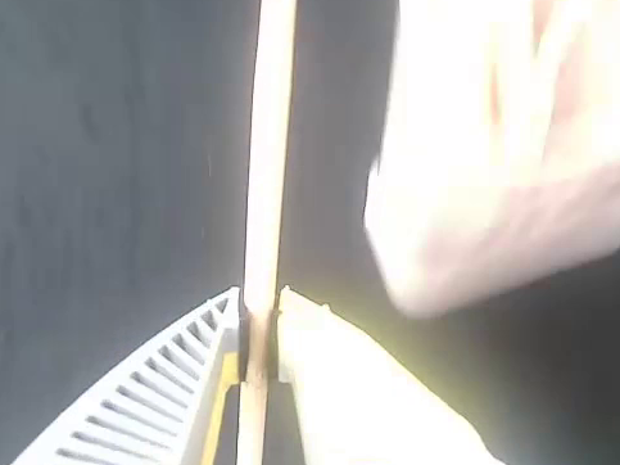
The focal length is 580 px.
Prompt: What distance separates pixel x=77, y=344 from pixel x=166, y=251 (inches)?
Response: I get 2.7 in.

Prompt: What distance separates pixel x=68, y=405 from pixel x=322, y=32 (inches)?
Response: I get 10.6 in.

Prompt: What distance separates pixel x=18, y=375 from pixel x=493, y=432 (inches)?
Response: I get 9.7 in.

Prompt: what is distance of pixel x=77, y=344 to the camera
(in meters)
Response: Around 0.314 m.

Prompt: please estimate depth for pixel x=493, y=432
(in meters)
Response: Its depth is about 0.299 m.

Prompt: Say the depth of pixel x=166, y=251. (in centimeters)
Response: Looks like 33.5 cm.

